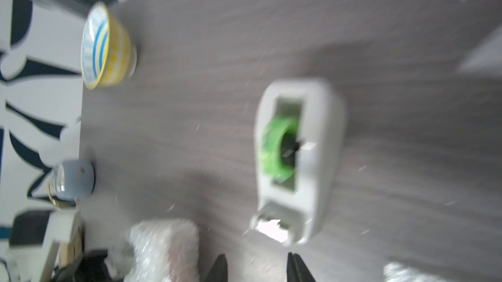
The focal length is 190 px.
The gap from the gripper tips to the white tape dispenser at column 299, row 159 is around 64 millimeters.
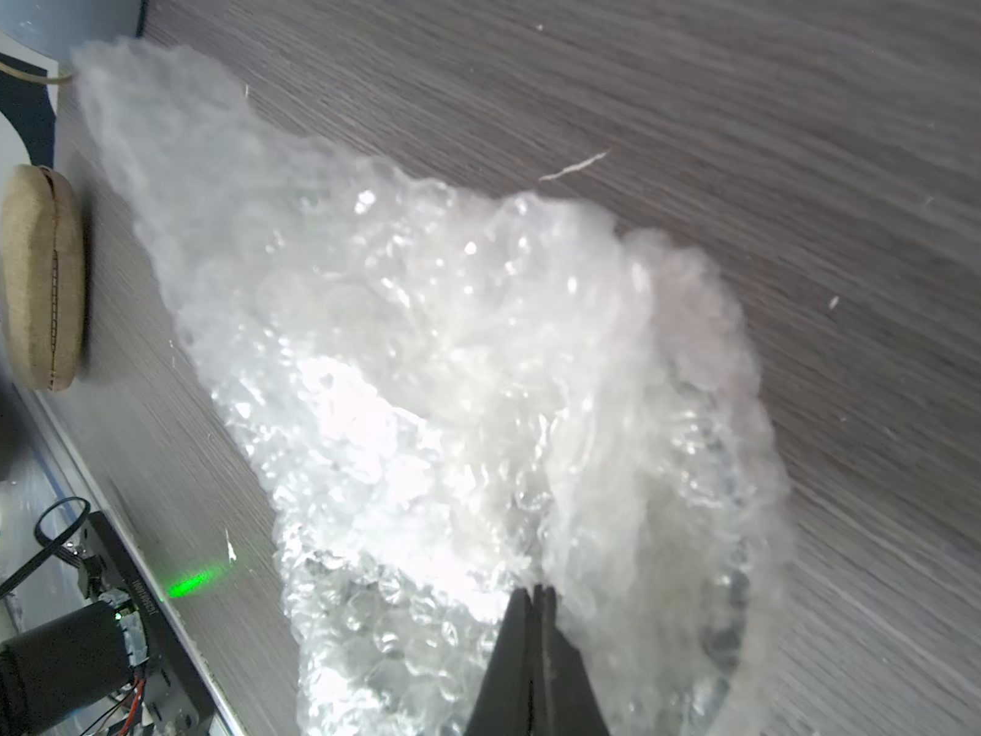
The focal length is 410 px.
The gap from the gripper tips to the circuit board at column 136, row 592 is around 401 millimeters.
